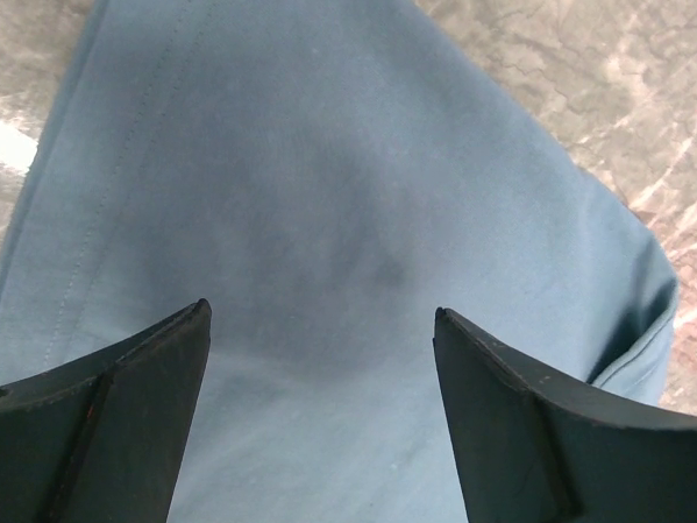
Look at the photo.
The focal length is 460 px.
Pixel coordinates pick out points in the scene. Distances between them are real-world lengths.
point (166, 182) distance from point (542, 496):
128 mm.
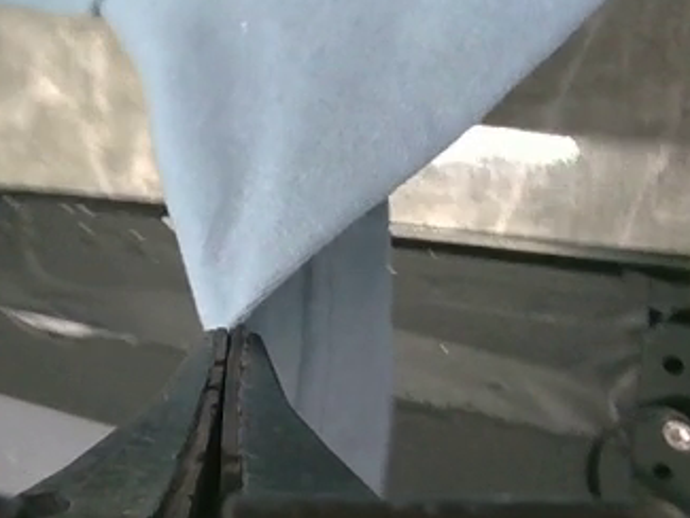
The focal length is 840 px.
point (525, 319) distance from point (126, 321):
191 mm.
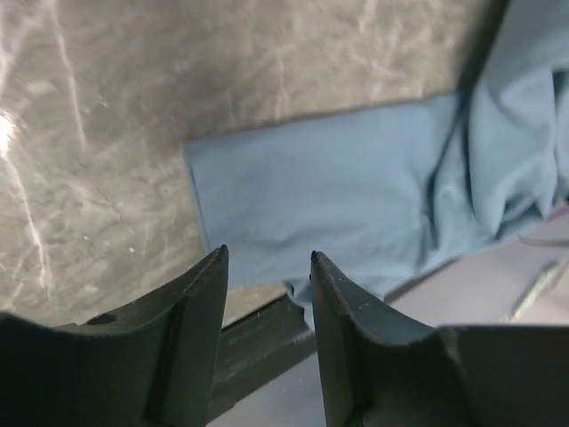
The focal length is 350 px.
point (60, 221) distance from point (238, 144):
102 mm.
